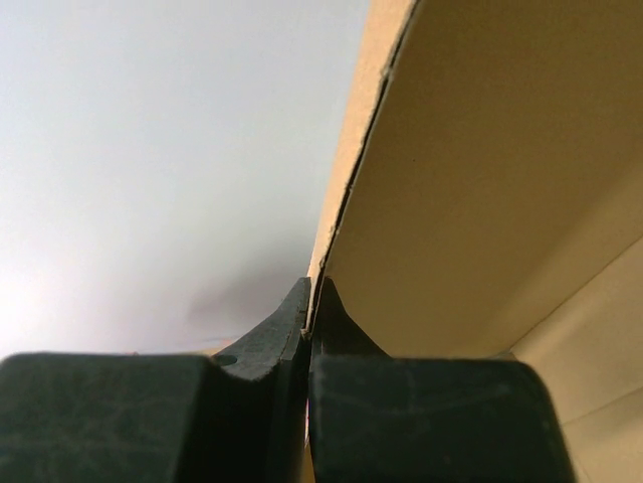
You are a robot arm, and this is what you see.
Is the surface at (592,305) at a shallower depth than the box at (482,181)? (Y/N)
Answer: N
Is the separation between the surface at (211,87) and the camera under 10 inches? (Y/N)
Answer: N
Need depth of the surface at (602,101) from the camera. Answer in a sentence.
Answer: The surface at (602,101) has a depth from the camera of 5.7 inches.
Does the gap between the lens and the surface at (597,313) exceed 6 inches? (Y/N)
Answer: Y
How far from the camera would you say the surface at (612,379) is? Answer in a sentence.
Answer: The camera sees the surface at (612,379) at a depth of 9.3 inches.
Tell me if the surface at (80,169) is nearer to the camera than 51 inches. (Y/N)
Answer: Y
